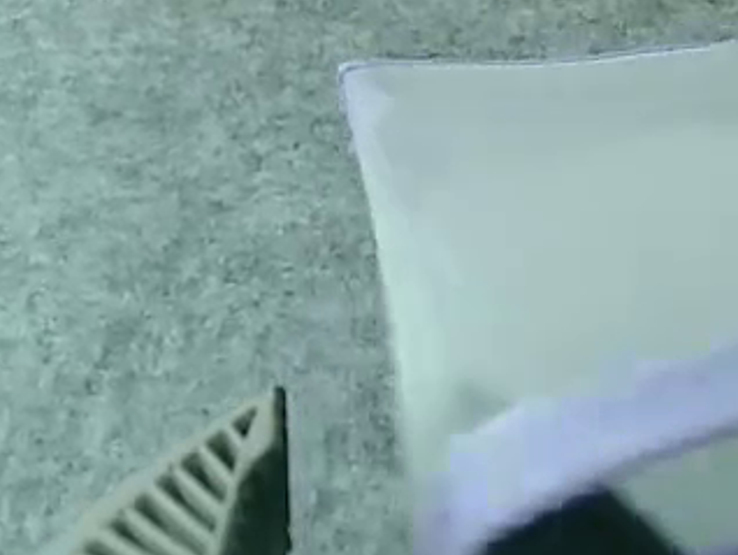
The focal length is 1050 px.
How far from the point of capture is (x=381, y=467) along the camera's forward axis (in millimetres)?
242

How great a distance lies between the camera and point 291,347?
10.29 inches

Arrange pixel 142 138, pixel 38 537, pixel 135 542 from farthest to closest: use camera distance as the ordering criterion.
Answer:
pixel 142 138
pixel 38 537
pixel 135 542

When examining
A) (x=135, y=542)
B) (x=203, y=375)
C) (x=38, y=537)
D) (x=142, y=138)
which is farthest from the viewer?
(x=142, y=138)

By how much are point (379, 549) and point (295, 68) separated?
0.498 ft

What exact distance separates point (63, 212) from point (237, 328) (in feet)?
0.213

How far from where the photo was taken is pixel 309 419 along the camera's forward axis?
25.0 centimetres

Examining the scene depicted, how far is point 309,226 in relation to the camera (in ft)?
0.928

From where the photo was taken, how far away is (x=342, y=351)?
0.260m

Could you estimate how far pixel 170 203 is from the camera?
29.0 cm

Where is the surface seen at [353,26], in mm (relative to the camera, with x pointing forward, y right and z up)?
(325, -5, 78)

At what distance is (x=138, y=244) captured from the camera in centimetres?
28.3

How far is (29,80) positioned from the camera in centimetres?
32.1

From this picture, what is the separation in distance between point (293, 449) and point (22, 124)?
0.449 feet

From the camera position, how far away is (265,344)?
0.262 metres

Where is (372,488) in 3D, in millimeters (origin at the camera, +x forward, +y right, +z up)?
(239, 1, -48)

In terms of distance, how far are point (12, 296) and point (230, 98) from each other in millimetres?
86

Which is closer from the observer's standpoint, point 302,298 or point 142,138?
point 302,298

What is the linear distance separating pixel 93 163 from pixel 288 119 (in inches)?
2.26

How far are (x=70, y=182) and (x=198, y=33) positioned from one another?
0.066m

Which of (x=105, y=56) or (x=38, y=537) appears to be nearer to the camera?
(x=38, y=537)

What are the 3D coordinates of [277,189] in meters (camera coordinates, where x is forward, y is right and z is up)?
(0.291, -0.026, 0.025)
